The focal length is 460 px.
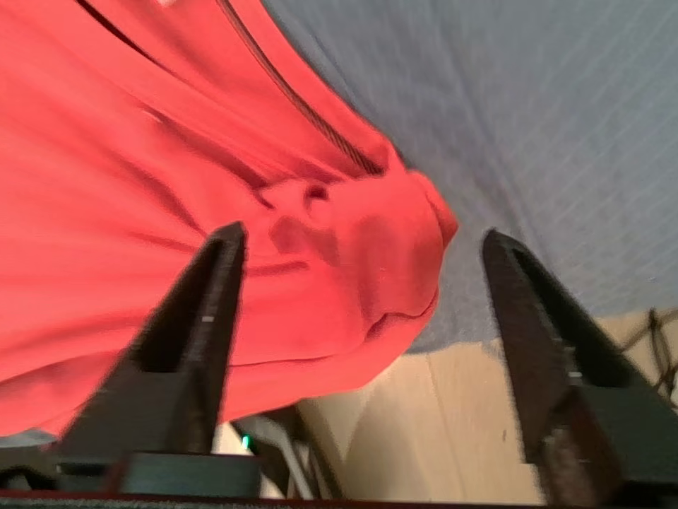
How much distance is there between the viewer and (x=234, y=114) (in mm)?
158

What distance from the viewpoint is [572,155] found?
168 millimetres

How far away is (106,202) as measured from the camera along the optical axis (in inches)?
6.39

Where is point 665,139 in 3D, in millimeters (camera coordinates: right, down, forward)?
(116, -41, 167)

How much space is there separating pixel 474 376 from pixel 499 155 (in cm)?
61.0

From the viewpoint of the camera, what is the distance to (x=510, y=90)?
161mm

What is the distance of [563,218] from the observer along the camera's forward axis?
180mm

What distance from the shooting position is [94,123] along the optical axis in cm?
15.9

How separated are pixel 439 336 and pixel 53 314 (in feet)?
0.537

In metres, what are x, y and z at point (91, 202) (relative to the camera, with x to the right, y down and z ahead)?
(-0.090, -0.019, 0.163)

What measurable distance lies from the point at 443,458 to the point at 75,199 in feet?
2.476

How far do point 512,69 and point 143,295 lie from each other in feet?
0.517

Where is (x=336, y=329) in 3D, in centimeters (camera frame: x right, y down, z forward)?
(-0.2, 3.0, 18.4)

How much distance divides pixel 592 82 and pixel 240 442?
576mm

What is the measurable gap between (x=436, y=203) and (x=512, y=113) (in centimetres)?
4.1

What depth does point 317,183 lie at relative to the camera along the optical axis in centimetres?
16.9

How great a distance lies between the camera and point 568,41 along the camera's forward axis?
6.06 inches

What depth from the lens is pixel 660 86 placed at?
0.522ft
